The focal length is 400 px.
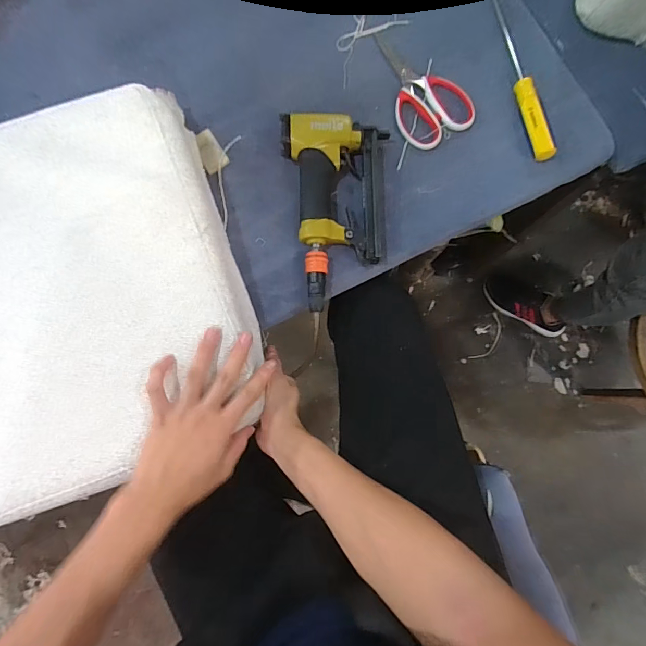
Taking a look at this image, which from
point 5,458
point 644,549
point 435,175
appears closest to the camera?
point 5,458

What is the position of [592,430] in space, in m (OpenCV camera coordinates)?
(0.834, 0.331, 1.227)

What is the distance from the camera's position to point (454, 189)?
0.533m

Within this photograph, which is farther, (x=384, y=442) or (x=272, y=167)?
(x=272, y=167)

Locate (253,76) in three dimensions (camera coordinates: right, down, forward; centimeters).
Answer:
(-10.0, -35.3, 56.9)

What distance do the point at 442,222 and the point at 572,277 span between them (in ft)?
3.452

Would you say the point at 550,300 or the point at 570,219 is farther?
the point at 570,219

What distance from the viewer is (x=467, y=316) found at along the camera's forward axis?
4.319 feet

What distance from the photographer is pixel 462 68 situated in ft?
1.836

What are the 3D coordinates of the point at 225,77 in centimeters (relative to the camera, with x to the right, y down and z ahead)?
(-14.0, -35.4, 57.2)

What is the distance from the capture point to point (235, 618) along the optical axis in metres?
0.401

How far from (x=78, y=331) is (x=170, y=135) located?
249 mm

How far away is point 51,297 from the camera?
1.436 ft

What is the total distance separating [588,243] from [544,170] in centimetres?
99.2

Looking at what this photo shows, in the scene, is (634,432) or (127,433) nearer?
(127,433)

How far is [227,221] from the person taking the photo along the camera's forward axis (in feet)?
1.766

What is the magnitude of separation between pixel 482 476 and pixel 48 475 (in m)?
0.529

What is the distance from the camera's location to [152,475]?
37.7 cm

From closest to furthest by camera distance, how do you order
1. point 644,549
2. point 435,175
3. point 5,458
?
point 5,458
point 435,175
point 644,549

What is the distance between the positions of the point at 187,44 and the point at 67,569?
0.659 m

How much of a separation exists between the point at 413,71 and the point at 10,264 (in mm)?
569

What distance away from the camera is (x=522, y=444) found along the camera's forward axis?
4.221ft

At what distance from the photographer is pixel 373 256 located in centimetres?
50.4
